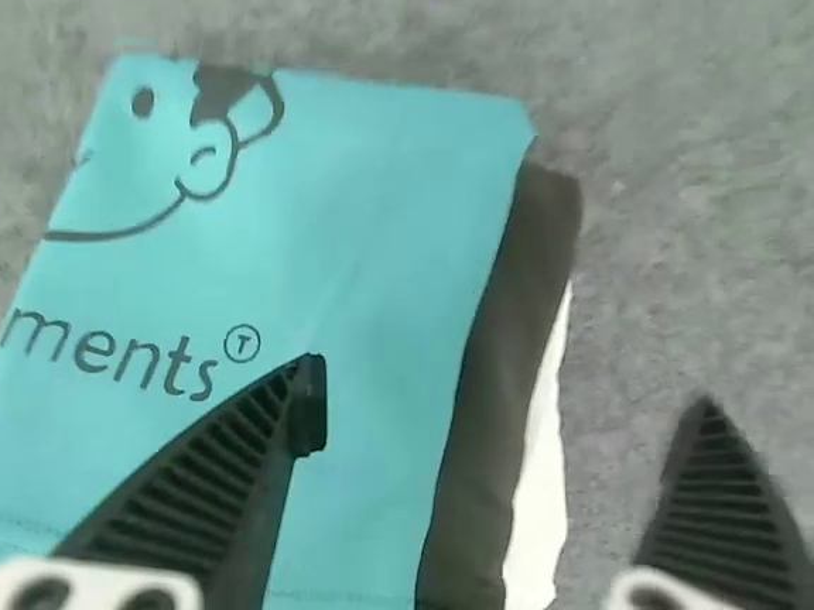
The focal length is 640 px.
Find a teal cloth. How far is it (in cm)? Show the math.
Position in the image: (250, 220)
Edge pixels: (21, 283), (452, 394)
Apparent size = sqrt((452 - 21)^2 + (394 - 283)^2) = 445 px
Real size ≈ 13.6 cm
Distance = focal length * real size / apparent size = 640 * 13.6 / 445 = 19.6 cm
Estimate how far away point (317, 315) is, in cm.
18.9
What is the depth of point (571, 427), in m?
0.277
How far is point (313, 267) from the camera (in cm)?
19.0
